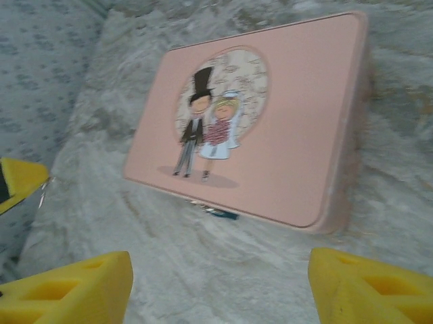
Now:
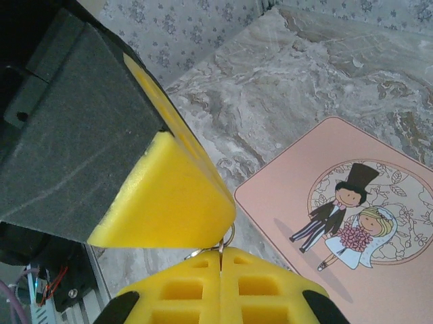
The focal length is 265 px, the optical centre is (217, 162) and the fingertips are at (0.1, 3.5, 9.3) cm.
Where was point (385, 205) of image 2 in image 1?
[227, 87]
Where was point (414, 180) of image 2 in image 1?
[238, 51]
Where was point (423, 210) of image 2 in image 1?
[253, 68]
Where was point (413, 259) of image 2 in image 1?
[264, 112]
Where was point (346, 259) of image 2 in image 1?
[219, 155]
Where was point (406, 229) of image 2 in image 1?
[249, 92]
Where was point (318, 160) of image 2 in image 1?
[169, 94]
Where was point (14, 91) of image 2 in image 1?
out of view
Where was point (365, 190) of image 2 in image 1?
[208, 88]
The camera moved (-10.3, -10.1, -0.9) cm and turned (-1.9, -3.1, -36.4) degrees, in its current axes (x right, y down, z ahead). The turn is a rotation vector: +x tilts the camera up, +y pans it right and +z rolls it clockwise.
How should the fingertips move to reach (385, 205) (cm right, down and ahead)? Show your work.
Same point in image 1: (227, 87)
Lens distortion: small
With the camera's turn undone = (227, 87) rotated by (1.9, 3.1, 36.4) degrees = (287, 103)
Disparity in y = 103 − 205 = -102 px
Pixels from centre = 103 − 162 = -59 px
Depth = (focal length × move down − pixels from centre × move ahead) / disparity = (265 × (-10.1) − (-59) × (-0.9)) / (-102) = (-2676.5 − 53.1) / (-102) = -2729.6 / (-102) = 26.8 cm
Right of the camera ≈ 17.3 cm
Down from the camera ≈ 4.4 cm
Offset = (right, down, depth) − fingertips = (17.3, 4.4, 26.8) − (0.1, 3.5, 9.3) = (17.2, 0.9, 17.5) cm
Between the fingers? no
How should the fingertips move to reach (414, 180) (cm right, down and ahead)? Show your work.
Same point in image 1: (238, 51)
Lens distortion: small
With the camera's turn undone = (238, 51) rotated by (1.9, 3.1, 36.4) degrees = (318, 79)
Disparity in y = 79 − 180 = -101 px
Pixels from centre = 79 − 162 = -83 px
Depth = (focal length × move down − pixels from centre × move ahead) / disparity = (265 × (-10.1) − (-83) × (-0.9)) / (-101) = (-2676.5 − 74.7) / (-101) = -2751.2 / (-101) = 27.2 cm
Right of the camera ≈ 20.5 cm
Down from the camera ≈ 1.9 cm
Offset = (right, down, depth) − fingertips = (20.5, 1.9, 27.2) − (0.1, 3.5, 9.3) = (20.4, -1.6, 17.9) cm
Between the fingers? no
